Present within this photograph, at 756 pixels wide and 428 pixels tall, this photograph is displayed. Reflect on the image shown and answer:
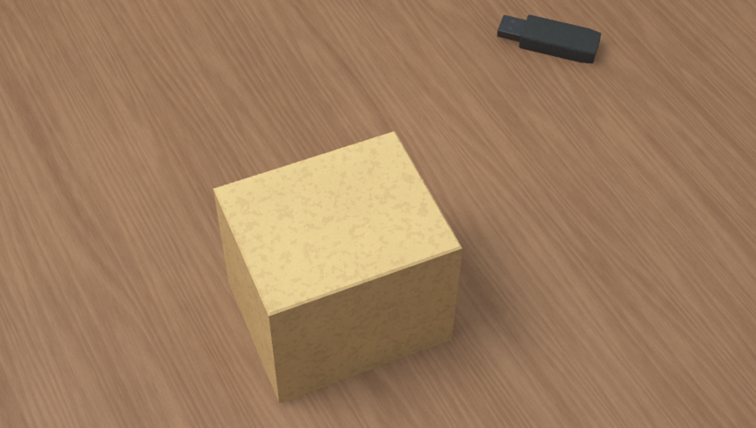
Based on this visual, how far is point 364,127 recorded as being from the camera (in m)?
0.544

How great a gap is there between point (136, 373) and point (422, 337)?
0.115 metres

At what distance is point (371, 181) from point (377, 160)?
0.034 ft

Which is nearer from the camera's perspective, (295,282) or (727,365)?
(295,282)

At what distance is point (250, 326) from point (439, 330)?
7.6 centimetres

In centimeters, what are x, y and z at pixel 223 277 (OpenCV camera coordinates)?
(-6.5, 2.7, 49.2)

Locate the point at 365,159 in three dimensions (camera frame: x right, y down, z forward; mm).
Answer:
(-5, -21, 446)

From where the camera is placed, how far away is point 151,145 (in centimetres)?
53.5

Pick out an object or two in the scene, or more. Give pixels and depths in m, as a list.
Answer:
- USB stick (551, 37): 0.567 m

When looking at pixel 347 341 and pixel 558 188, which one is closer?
pixel 347 341

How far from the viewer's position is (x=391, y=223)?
428 mm

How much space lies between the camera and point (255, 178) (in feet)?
1.443

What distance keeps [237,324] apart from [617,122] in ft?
0.669

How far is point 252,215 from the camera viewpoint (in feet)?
1.408

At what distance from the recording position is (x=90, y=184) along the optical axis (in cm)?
52.1

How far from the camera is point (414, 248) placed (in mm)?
421

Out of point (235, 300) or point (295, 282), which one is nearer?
point (295, 282)

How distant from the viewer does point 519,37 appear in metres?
0.572
